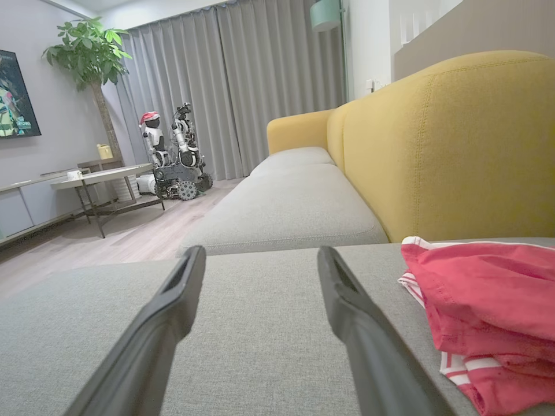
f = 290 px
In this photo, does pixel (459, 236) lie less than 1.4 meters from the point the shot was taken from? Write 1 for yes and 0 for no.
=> 1
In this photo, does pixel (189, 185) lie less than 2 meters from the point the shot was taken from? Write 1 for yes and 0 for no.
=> 0
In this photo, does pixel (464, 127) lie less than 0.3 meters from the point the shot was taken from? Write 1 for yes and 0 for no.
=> 0
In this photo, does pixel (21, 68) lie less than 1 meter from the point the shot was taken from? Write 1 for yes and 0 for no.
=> 0
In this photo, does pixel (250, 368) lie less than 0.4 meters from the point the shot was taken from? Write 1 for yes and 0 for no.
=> 1
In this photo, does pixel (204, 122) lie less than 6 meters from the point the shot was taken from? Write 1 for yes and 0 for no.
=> 1
